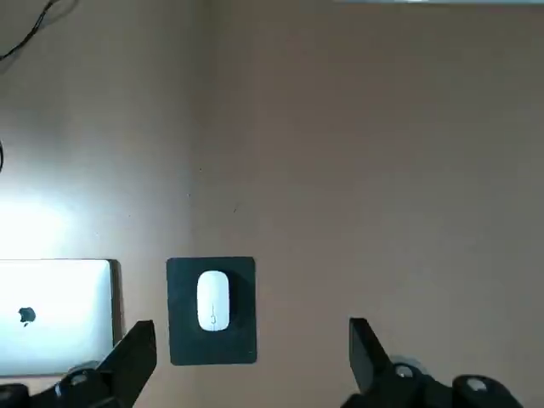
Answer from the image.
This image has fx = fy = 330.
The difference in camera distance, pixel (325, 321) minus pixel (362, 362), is 500 millimeters.
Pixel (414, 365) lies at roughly 623 millimeters from the camera.
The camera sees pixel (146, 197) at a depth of 596 millimeters.
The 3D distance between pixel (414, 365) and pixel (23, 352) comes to 733 millimeters.
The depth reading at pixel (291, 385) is 623 millimeters.
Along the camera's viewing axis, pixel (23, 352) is 606 millimeters out.
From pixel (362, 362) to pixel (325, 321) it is 530 millimeters.
